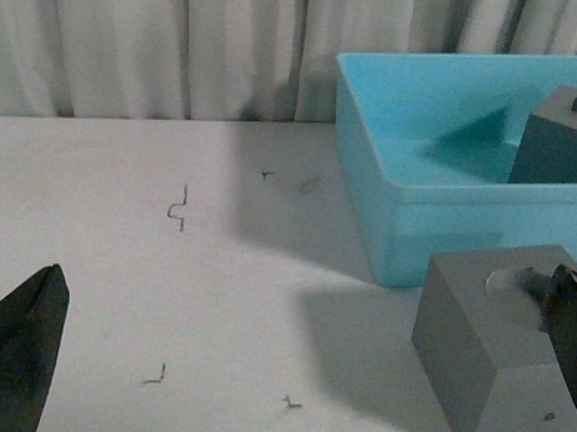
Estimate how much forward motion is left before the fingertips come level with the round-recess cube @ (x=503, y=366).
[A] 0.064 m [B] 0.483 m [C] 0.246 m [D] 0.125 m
D

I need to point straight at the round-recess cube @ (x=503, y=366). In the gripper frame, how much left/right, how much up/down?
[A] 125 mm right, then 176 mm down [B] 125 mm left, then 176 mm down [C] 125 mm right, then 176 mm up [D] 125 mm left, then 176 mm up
A

